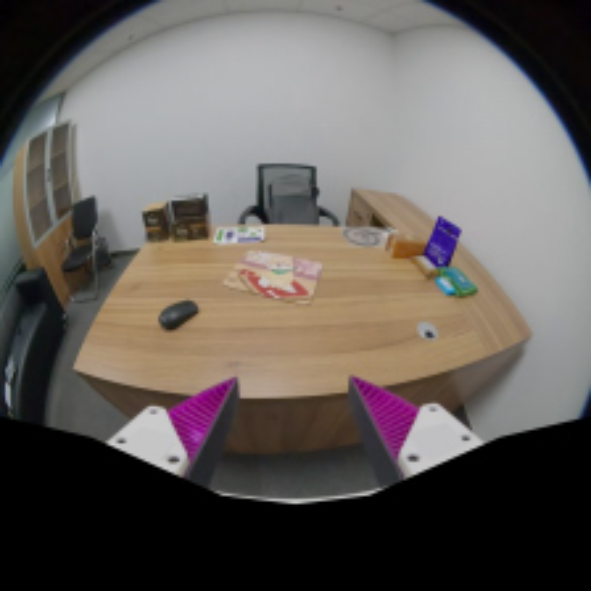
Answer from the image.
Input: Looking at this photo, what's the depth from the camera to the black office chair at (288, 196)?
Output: 141.5 centimeters
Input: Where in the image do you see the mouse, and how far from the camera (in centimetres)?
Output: (178, 312), 50.3 centimeters
